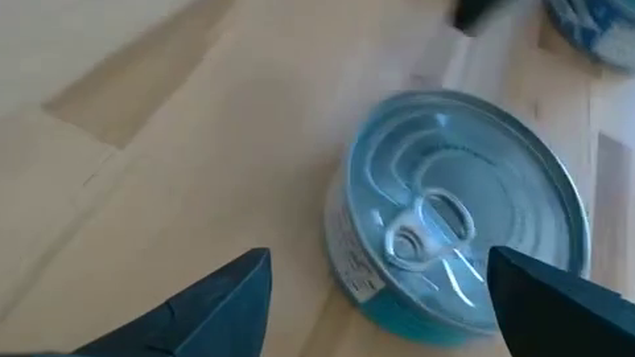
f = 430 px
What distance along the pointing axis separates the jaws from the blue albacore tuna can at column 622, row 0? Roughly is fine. about 16 cm
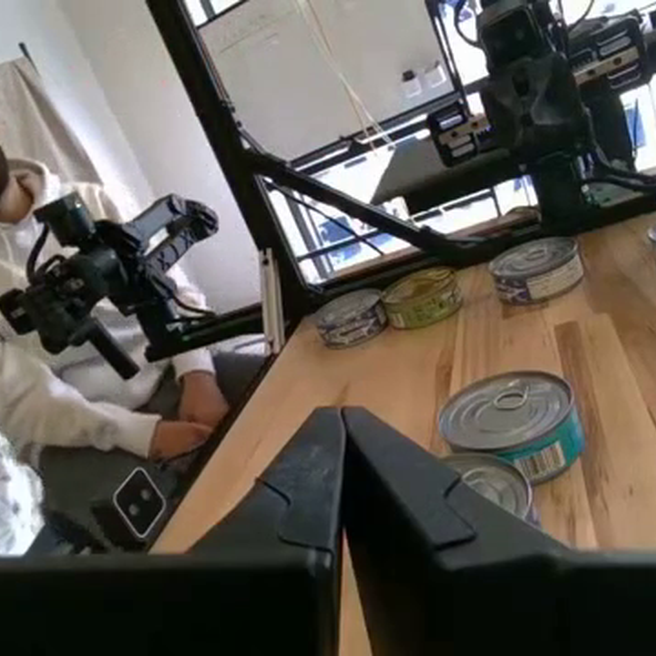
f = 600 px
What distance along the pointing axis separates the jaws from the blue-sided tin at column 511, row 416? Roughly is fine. about 23 cm
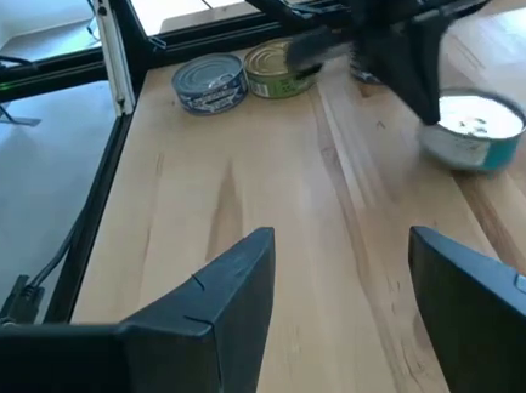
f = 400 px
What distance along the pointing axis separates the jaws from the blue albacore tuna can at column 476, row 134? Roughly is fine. about 21 cm
